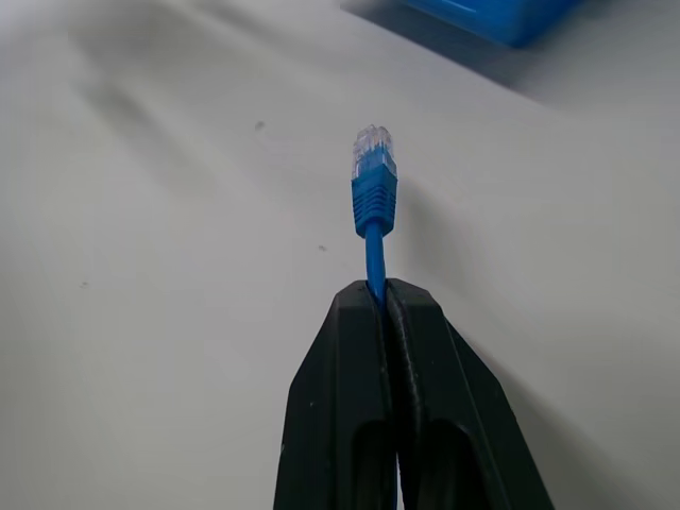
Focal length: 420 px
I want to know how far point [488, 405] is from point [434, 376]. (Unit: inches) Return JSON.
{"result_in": 0.4}
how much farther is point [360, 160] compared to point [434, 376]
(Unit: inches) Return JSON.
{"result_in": 2.4}
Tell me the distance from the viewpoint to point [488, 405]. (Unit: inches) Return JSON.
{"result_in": 2.4}
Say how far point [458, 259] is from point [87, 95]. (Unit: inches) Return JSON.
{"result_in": 9.9}
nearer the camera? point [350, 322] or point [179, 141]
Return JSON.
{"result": "point [350, 322]"}
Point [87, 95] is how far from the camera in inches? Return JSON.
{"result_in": 10.2}
